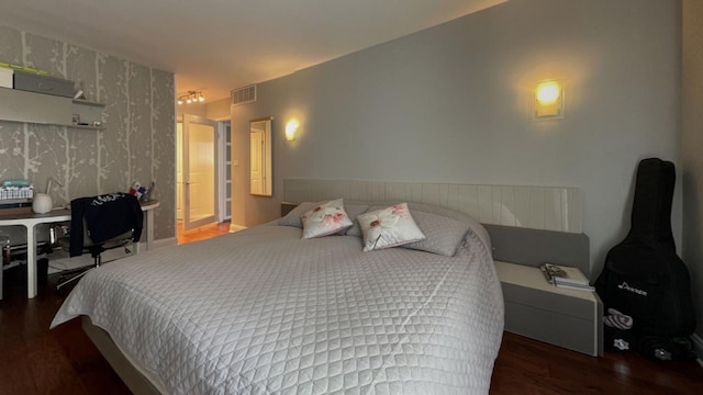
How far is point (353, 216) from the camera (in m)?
2.555
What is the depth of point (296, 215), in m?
2.812
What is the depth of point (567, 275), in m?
1.922
